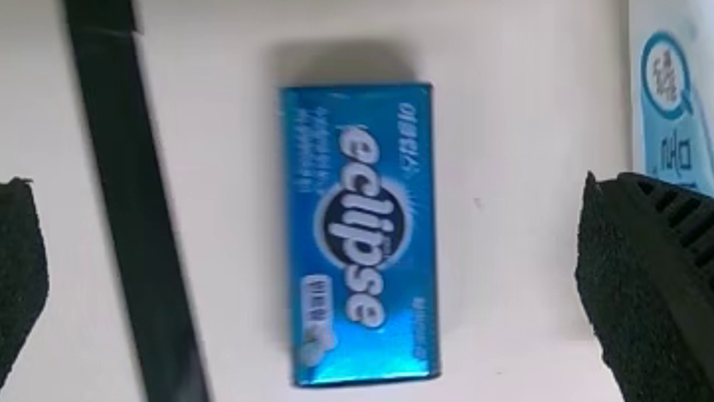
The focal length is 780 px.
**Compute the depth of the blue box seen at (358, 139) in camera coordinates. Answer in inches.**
7.5 in

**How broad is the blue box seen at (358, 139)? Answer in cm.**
3.5 cm

